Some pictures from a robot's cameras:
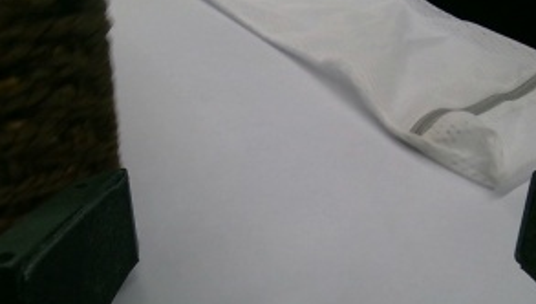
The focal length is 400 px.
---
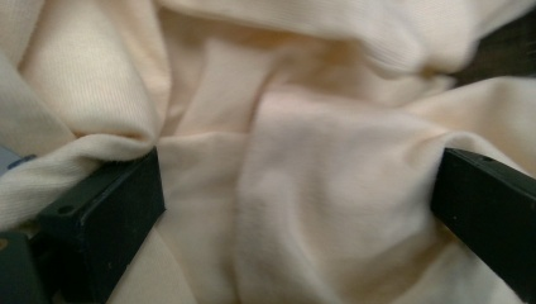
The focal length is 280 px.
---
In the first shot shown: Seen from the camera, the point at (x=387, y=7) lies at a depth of 51.4 cm.
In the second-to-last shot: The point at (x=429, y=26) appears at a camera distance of 49.0 cm.
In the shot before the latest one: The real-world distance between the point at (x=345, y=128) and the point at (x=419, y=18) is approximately 29.7 cm.
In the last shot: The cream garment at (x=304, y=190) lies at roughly 9.0 cm from the camera.
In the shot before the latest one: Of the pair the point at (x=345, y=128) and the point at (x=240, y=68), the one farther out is the point at (x=240, y=68).
